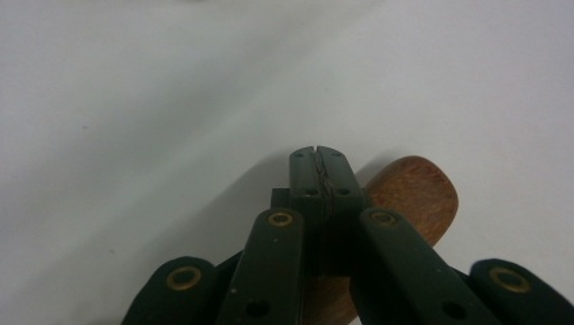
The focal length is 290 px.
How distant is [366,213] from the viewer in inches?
2.78

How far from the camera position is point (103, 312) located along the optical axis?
0.316 feet

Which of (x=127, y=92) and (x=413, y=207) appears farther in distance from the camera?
(x=127, y=92)

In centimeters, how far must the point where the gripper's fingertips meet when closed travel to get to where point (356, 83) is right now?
4.8

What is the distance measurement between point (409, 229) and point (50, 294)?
11.3 cm

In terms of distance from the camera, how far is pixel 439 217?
3.48 inches

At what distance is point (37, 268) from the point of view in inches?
3.82

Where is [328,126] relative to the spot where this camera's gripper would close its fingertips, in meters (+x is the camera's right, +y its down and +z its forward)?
(0.007, -0.022, 0.006)

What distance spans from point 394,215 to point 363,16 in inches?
4.08

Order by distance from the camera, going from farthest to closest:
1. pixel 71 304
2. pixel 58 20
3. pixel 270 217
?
pixel 58 20
pixel 71 304
pixel 270 217

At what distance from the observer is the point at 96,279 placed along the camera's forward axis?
0.098 meters

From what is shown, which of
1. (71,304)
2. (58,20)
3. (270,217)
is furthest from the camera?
(58,20)

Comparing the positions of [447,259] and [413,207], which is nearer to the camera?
[413,207]

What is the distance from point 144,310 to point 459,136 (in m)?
0.130

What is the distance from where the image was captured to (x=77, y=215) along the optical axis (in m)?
0.102

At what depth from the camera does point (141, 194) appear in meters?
0.106

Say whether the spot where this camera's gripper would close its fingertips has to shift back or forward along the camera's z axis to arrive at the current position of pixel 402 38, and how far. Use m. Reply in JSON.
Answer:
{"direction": "forward", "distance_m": 0.020}

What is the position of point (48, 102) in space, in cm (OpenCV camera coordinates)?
(-9.0, -2.3, 11.0)

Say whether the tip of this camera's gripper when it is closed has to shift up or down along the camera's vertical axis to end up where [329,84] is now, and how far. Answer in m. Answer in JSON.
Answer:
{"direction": "up", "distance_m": 0.040}

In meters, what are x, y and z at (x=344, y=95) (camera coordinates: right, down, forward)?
(0.024, -0.028, 0.124)

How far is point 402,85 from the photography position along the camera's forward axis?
0.419ft

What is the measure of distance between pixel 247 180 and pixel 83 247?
60 mm

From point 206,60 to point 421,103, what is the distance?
0.093m

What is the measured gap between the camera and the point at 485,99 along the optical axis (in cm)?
13.1

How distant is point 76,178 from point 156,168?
28 mm

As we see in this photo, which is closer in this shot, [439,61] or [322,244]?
[322,244]

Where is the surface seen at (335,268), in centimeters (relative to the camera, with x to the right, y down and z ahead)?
(1.2, 2.7, 7.4)
